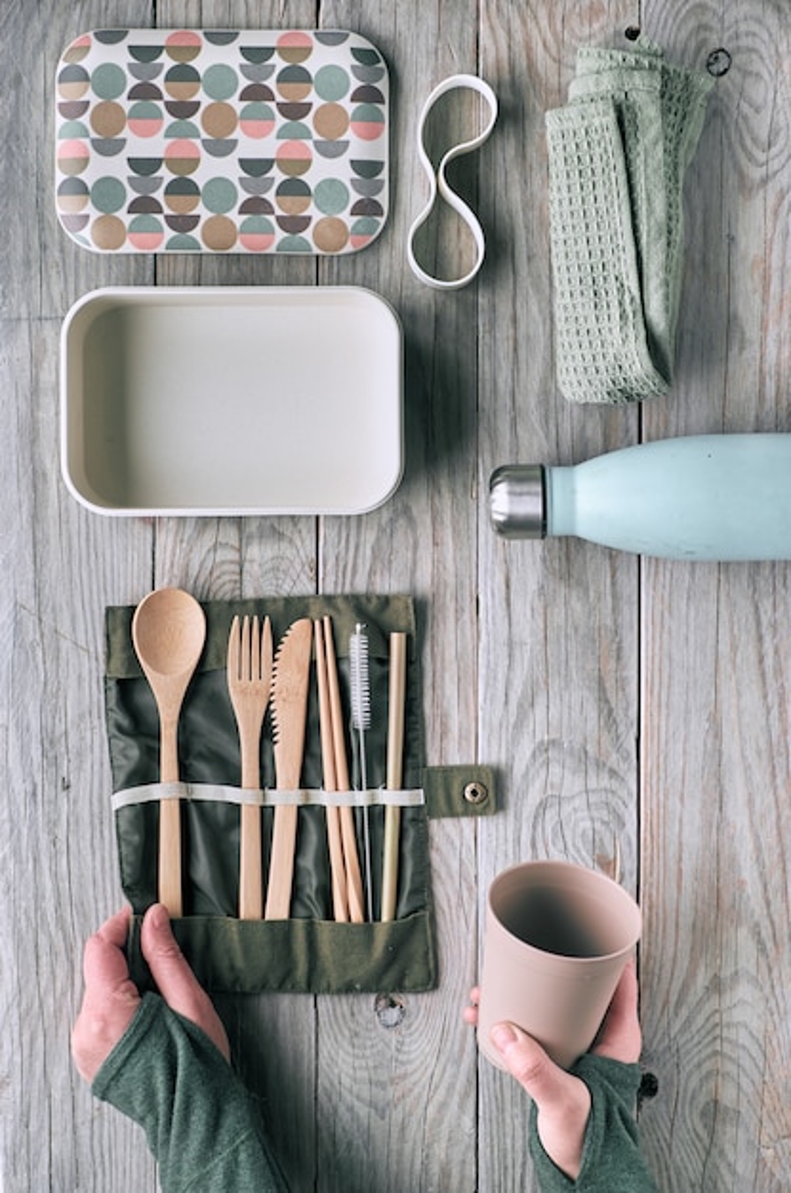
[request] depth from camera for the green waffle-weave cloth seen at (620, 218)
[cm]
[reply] 96.0cm
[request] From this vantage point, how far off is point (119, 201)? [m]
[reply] 1.015m
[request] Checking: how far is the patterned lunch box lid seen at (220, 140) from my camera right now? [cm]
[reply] 101.4cm
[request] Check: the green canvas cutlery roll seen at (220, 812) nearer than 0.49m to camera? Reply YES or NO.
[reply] NO
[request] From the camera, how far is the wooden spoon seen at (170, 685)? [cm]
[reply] 101.4cm
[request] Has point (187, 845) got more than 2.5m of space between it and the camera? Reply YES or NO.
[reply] NO
